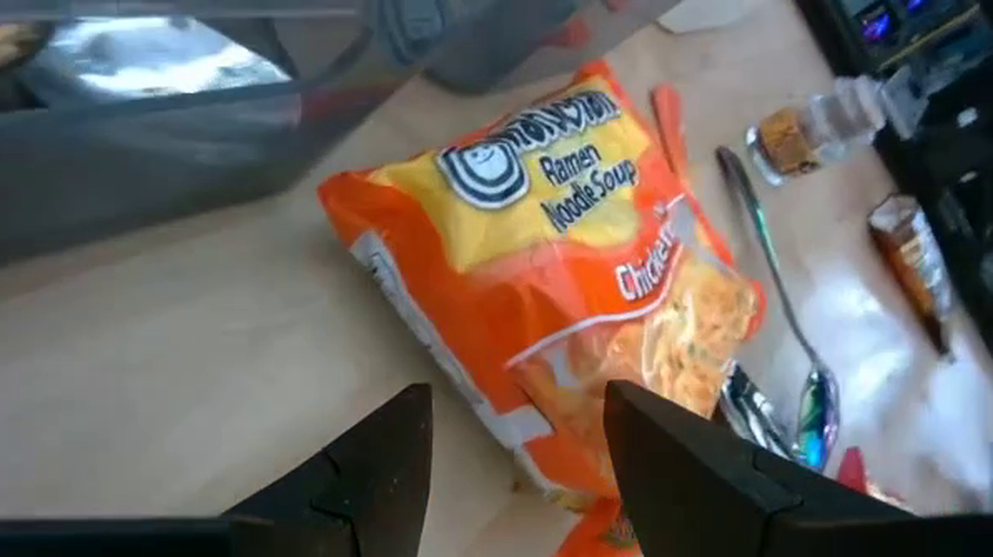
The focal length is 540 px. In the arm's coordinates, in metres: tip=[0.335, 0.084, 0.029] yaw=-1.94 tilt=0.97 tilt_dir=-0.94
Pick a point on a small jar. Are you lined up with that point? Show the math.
Small jar: pixel (805, 138)
Going straight down, the gripper lands at: (514, 398)
Offset right in the image ~ 0.210 m
Offset up in the image ~ 0.171 m
Image right, in the arm's axes = (cos(yaw), sin(yaw)) = (cos(-1.94), sin(-1.94)) = (-0.361, -0.933)
Image up, in the arm's axes = (-sin(yaw), cos(yaw)) = (0.933, -0.361)
Move = offset right * image right + offset up * image up = 0.210 * (-0.361, -0.933) + 0.171 * (0.933, -0.361) = (0.084, -0.258) m
Goal = tip + move = (0.335, 0.084) + (0.084, -0.258) = (0.419, -0.174) m
Length of the move = sqrt(0.084**2 + (-0.258)**2) = 0.271 m
Lined up (within 0.02 m)? 0.271 >= 0.02, so no
